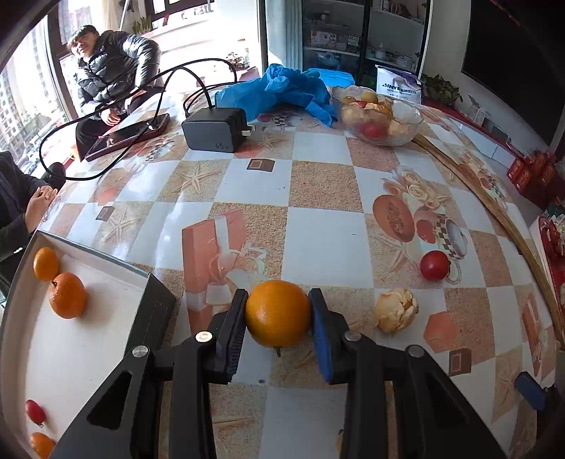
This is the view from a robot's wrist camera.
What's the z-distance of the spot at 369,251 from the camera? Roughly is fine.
15 cm.
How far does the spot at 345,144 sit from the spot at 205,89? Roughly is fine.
18 cm.
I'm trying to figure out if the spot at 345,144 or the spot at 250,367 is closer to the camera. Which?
The spot at 250,367.
